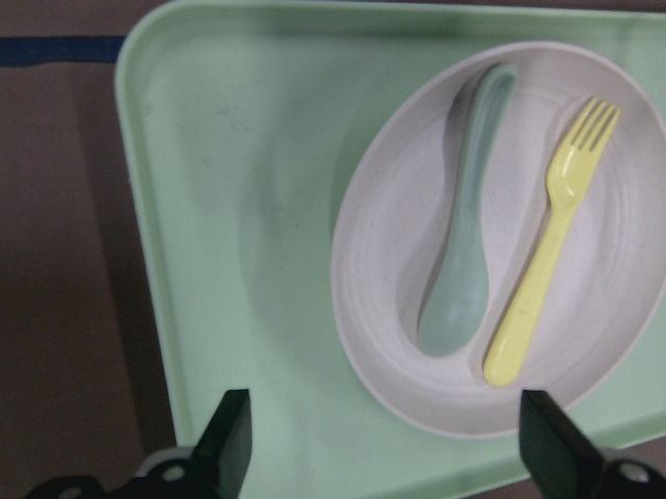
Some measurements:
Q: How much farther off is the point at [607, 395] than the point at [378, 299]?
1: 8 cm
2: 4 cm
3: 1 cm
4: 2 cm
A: 1
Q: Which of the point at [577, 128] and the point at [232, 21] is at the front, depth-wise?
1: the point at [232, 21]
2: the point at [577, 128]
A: 1
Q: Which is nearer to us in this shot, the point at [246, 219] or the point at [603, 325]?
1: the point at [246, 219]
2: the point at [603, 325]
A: 1
